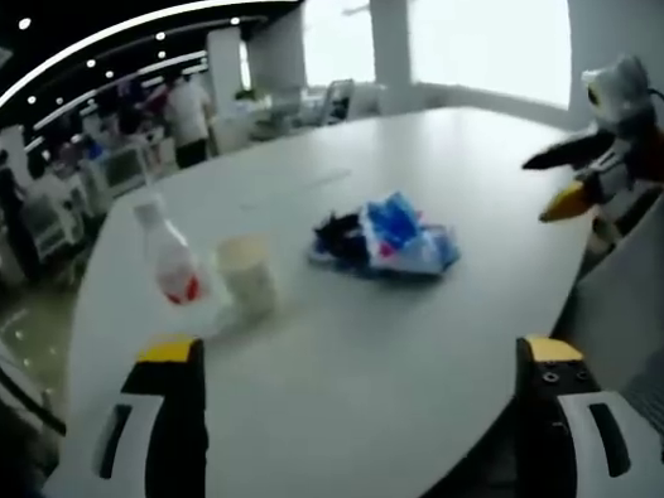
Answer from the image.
viewer distance to the bench seen at <321, 399>:
22.3 centimeters
the spot at pixel <200, 209>/the spot at pixel <558, 315> closer to camera:
The spot at pixel <558, 315>
the spot at pixel <375, 458> depth (from camera):
16.9 centimeters
direct distance the spot at pixel <200, 209>–the bench seen at <321, 399>:
53.5 centimeters
the spot at pixel <130, 250> depth:
48.1 centimeters
